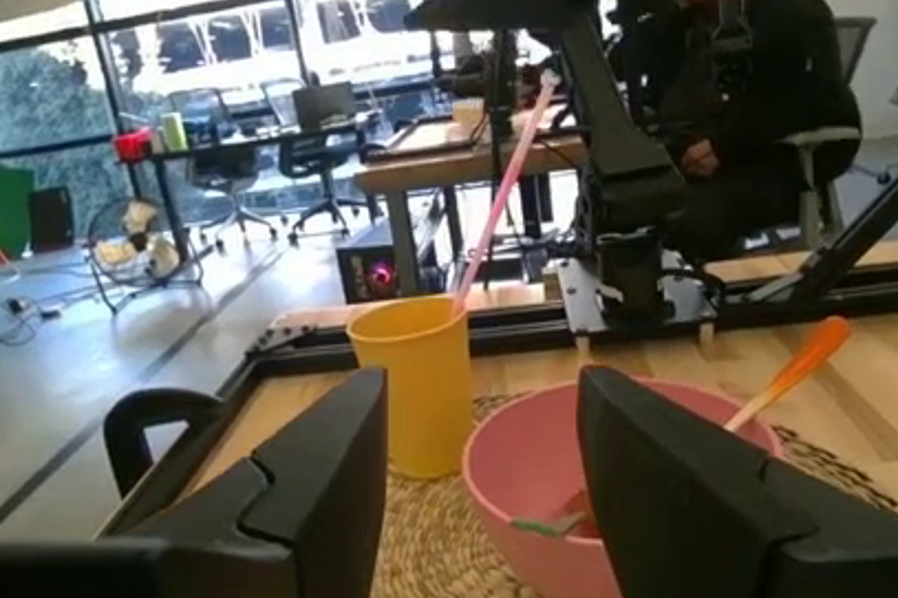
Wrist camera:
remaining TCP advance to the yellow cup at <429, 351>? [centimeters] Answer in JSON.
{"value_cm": 30.2}
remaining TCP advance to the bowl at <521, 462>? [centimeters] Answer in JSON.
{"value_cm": 24.9}
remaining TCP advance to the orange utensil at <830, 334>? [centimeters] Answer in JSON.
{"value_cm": 23.4}
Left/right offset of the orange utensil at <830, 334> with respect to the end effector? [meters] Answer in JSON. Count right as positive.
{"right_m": 0.197}
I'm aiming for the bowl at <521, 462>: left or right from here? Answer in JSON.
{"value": "right"}
